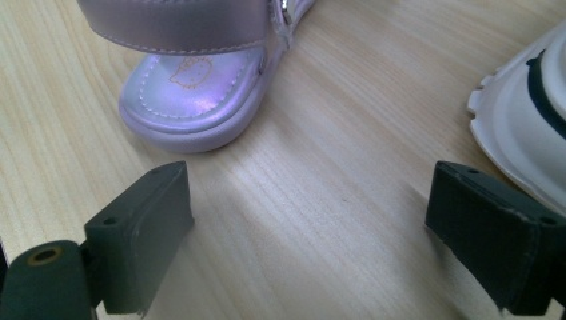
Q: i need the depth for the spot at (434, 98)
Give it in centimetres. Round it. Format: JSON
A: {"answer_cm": 13}
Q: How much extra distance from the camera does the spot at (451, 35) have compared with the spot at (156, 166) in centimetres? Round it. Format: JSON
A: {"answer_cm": 3}
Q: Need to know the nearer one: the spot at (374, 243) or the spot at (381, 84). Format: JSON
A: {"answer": "spot at (374, 243)"}
